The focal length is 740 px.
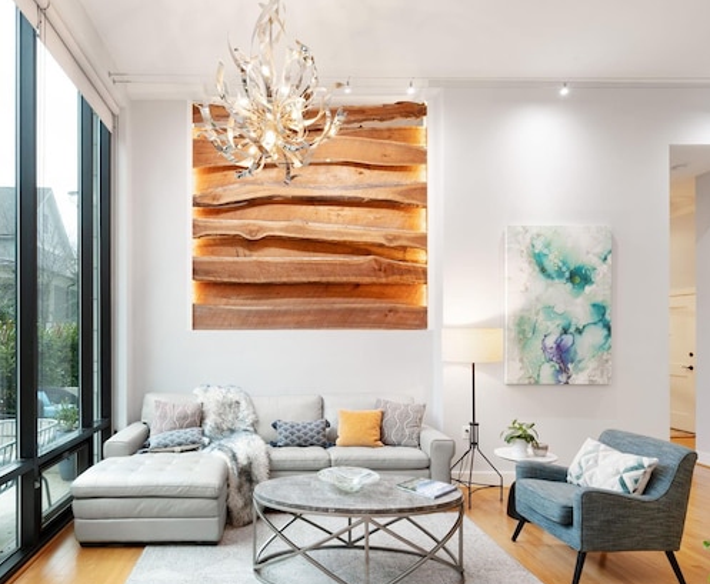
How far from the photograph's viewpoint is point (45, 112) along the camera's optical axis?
4.54 metres

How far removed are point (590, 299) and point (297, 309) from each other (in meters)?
2.49

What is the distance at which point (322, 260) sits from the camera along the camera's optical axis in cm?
644

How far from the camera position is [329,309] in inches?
254

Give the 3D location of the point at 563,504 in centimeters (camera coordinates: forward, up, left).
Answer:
(377, -111, -109)

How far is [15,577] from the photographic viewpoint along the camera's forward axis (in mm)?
3855

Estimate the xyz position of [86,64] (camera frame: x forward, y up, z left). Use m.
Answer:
(5.10, 1.53, 1.80)

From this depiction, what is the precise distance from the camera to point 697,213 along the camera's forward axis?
24.1 ft

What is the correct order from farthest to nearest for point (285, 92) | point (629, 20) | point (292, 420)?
point (292, 420) → point (629, 20) → point (285, 92)

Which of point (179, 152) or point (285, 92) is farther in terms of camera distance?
point (179, 152)

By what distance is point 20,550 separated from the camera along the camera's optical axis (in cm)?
415

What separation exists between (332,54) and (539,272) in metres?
2.41

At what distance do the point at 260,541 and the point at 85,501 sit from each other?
1.06 m

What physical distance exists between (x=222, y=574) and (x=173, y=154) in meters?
3.81

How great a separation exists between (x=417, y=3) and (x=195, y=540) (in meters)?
3.59

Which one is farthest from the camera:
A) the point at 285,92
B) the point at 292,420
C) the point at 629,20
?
the point at 292,420

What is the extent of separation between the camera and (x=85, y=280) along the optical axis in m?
5.56

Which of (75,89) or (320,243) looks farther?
(320,243)

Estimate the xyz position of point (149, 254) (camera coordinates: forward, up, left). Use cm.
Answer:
(640, 31, 175)

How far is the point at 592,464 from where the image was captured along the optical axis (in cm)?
406

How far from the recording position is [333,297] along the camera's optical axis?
6.49 m

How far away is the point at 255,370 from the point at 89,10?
9.89ft
